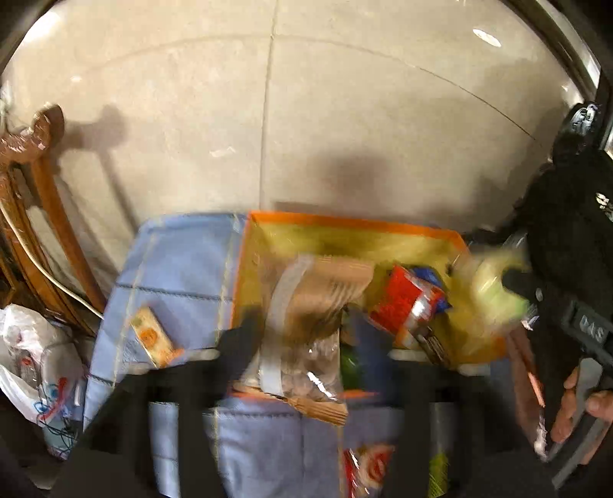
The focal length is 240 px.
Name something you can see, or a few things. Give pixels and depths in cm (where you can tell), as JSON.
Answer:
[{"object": "red packet", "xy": [406, 303]}, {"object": "brown paper snack packet", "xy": [318, 299]}, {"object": "orange box", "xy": [345, 222], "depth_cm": 32.0}, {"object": "wooden chair", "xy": [38, 192]}, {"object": "white plastic bag", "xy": [31, 364]}, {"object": "small orange-and-white packet", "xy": [151, 337], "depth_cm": 24.7}]

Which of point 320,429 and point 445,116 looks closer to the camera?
point 320,429

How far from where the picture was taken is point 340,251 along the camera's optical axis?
0.36m

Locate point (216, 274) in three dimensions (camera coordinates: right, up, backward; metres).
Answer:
(-0.128, -0.030, -0.326)

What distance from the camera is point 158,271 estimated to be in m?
0.31

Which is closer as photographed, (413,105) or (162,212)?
(413,105)

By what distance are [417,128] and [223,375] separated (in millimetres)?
380

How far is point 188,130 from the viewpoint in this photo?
29.7 centimetres

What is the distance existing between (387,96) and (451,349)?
362mm

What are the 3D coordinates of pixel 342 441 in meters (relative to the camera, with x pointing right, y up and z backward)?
(0.044, -0.215, -0.205)

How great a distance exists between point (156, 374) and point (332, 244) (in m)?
0.30

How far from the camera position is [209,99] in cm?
26.1

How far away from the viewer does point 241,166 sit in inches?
13.95

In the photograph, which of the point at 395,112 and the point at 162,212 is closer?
the point at 395,112

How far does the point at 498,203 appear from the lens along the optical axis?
1.267 feet

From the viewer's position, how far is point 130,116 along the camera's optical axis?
10.05 inches

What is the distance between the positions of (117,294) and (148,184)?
21.6 cm

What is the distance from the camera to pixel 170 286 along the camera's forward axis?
11.77 inches
